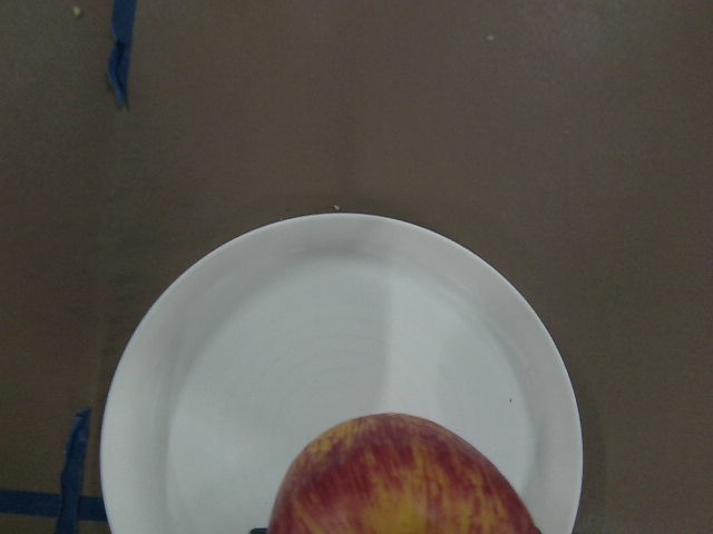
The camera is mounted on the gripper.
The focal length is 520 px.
What's the range from the camera to the bare plate at [334, 335]?
Answer: 0.214 metres
Is the point at [210, 273] in excess of 0.4 metres from the lens?
Answer: no
Range to the point at [413, 188]?
Answer: 0.225 metres
